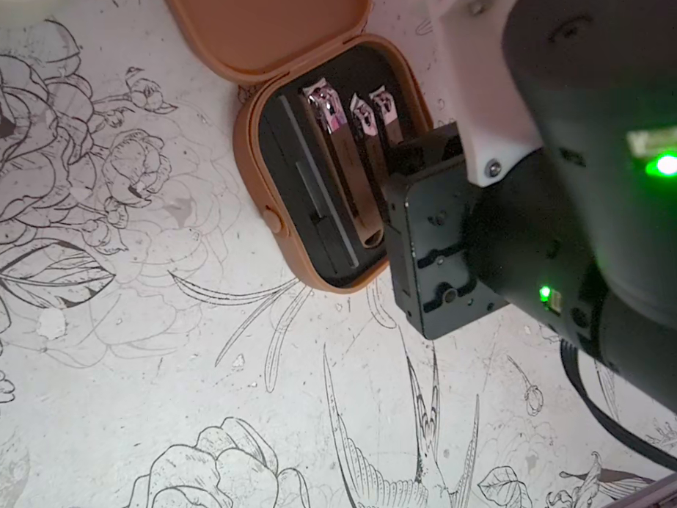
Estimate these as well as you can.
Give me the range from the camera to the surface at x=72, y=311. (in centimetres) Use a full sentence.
Relative to the camera, the surface at x=72, y=311 sits at a depth of 19.7 centimetres.

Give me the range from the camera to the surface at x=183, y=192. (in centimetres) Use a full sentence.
From where the picture was taken, the surface at x=183, y=192 is about 22.4 centimetres away.

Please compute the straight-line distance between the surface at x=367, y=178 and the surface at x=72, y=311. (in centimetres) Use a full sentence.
The segment joining the surface at x=367, y=178 and the surface at x=72, y=311 has a length of 15.4 centimetres.

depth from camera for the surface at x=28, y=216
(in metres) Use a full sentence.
The surface at x=28, y=216 sits 0.187 metres from the camera.

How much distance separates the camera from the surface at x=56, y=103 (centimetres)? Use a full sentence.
Relative to the camera, the surface at x=56, y=103 sits at a depth of 19.3 centimetres.

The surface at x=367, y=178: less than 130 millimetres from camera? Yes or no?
no

